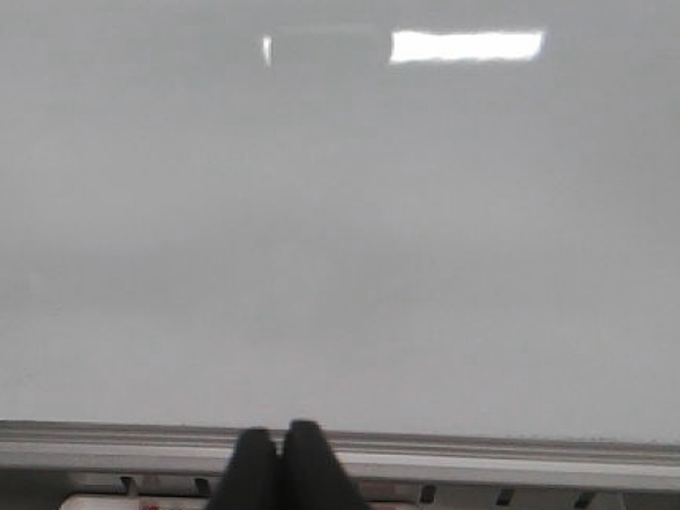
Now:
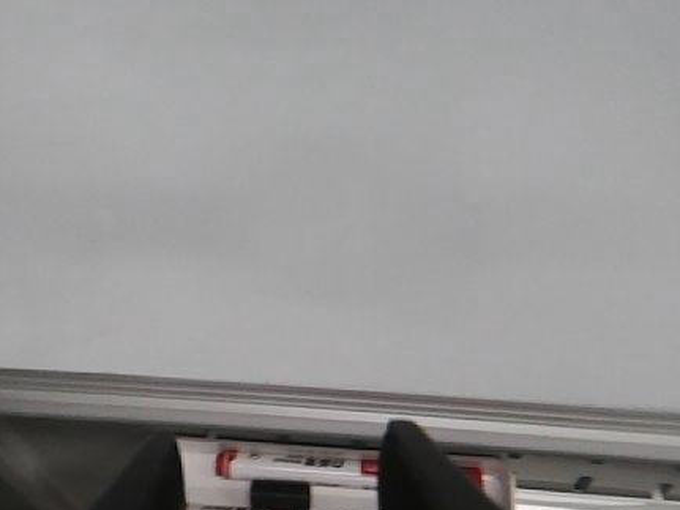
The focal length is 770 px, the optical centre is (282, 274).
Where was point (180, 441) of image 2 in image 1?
[102, 501]
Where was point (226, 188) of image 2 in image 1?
[143, 235]
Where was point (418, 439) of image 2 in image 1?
on the gripper
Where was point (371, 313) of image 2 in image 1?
[282, 352]
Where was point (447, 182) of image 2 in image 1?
[348, 228]
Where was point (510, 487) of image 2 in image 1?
out of view
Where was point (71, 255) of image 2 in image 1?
out of view
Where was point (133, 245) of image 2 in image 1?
[52, 291]
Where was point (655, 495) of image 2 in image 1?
out of view
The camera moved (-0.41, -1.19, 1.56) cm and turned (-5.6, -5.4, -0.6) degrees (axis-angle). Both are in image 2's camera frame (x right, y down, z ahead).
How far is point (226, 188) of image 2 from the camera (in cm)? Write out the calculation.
Match in image 1: (143, 235)
Lens distortion: small
Without the rotation = (143, 235) rotated by (5.6, 5.4, 0.6) degrees = (217, 159)
Parallax in y = 159 - 188 = -29 px
Pixels from centre = 159 - 274 = -115 px
Depth = (focal length · move down - pixels from centre · move ahead) / parallax = (770 · (-1.19) - (-115) · 1.56) / (-29) = (-916.3 - (-179.4)) / (-29) = -736.9 / (-29) = 25.4 cm
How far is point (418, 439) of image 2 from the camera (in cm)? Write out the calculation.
Match in image 1: it moves with the camera, so can't triangulate
Depth ≈ 10.7 cm
